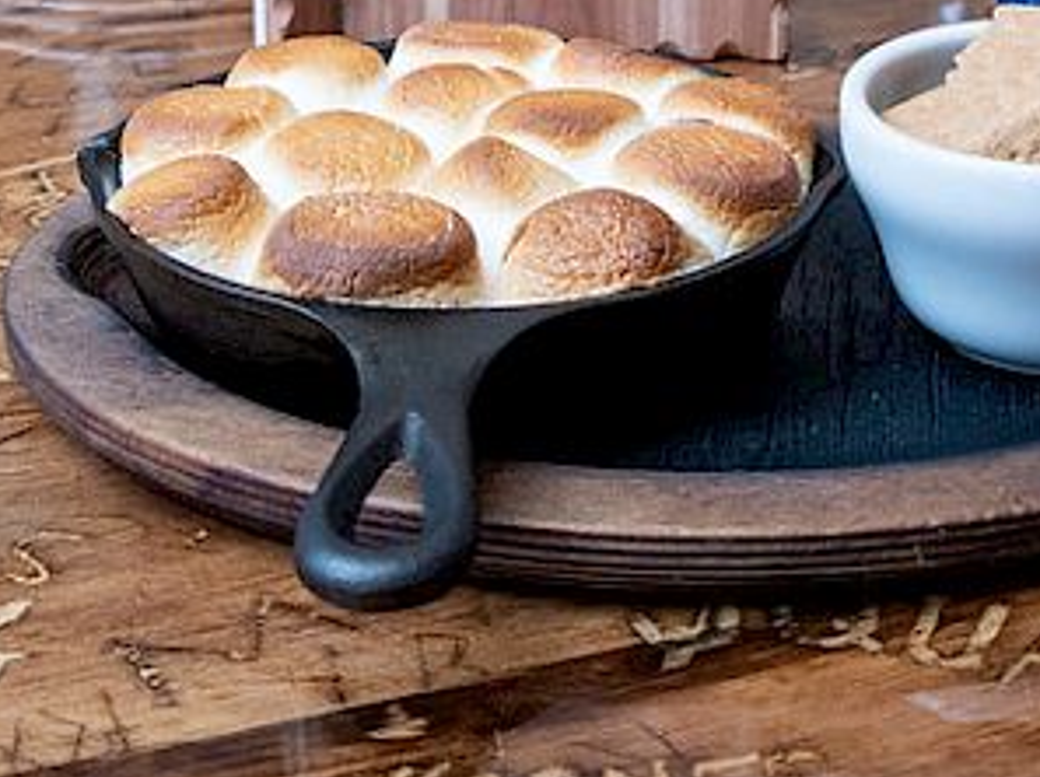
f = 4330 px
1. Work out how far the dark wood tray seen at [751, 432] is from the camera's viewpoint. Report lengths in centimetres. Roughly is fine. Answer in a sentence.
The z-distance from the camera to the dark wood tray seen at [751, 432] is 100 centimetres.
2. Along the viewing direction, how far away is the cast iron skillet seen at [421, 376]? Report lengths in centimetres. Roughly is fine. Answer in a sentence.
Seen from the camera, the cast iron skillet seen at [421, 376] lies at a depth of 94 centimetres.
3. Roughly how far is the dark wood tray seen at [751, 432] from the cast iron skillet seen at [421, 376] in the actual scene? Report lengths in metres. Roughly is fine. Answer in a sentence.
Measured in 3D, the distance from the dark wood tray seen at [751, 432] to the cast iron skillet seen at [421, 376] is 0.10 metres.
